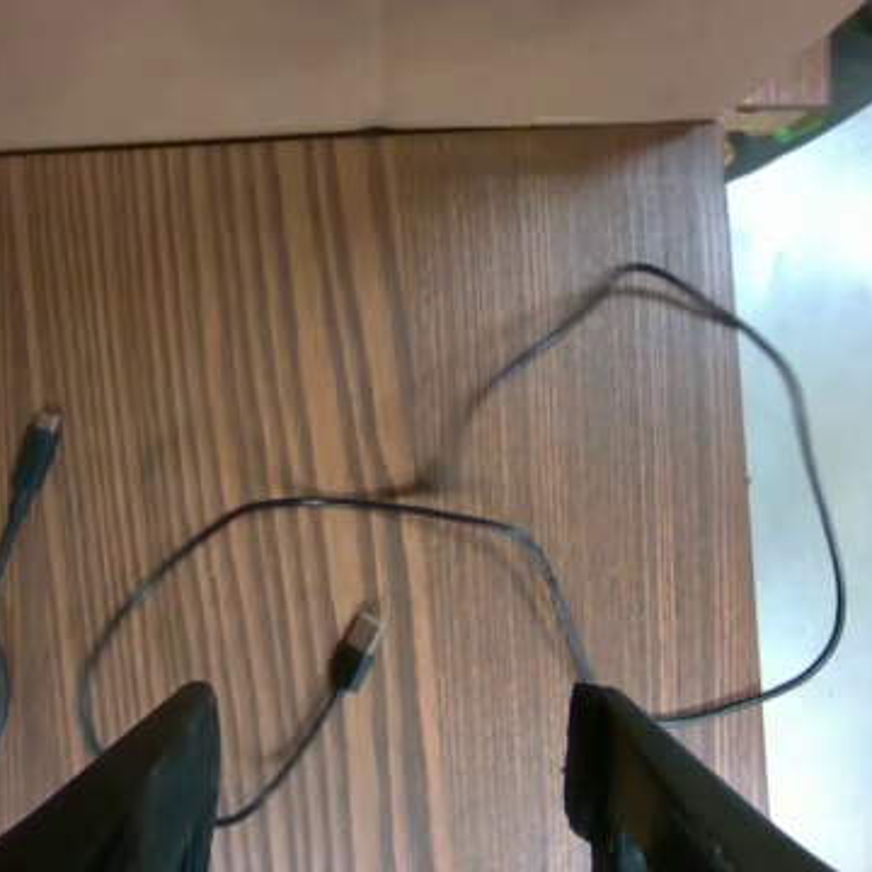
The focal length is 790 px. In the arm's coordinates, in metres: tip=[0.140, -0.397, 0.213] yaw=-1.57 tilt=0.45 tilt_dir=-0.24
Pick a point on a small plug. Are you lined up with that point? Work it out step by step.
Small plug: at (357, 650)
Going straight down, the gripper lands at: (345, 527)
Offset right in the image ≈ 0.005 m
Offset up in the image ≈ -0.049 m
Image right, in the arm's axes = (cos(yaw), sin(yaw)) = (cos(-1.57), sin(-1.57)) = (0.001, -1.000)
Image up, in the arm's axes = (-sin(yaw), cos(yaw)) = (1.000, 0.001)
Move = offset right * image right + offset up * image up = 0.005 * (0.001, -1.000) + (-0.049) * (1.000, 0.001) = (-0.049, -0.005) m
New position = tip + move = (0.140, -0.397) + (-0.049, -0.005) = (0.091, -0.402) m
Length of the move = sqrt((-0.049)^2 + (-0.005)^2) = 0.049 m
Lined up (within 0.02 m)? 0.049 >= 0.02, so no
